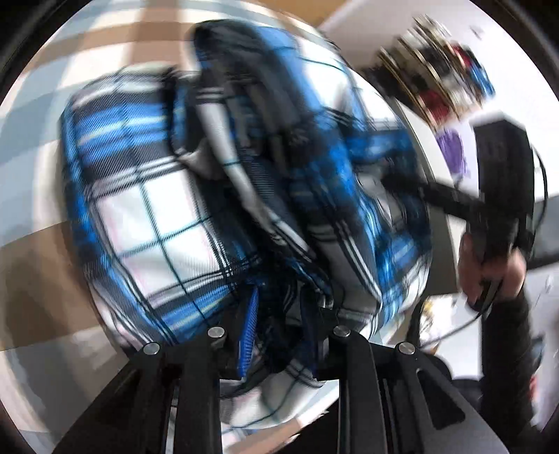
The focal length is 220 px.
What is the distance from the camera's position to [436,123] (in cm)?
84.5

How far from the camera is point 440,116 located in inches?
31.61

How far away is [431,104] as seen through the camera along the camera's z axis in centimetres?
81.7

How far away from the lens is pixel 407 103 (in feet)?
3.13

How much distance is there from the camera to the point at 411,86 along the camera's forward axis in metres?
0.87

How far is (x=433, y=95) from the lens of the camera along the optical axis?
0.78m

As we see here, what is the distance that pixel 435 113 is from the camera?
0.82 m
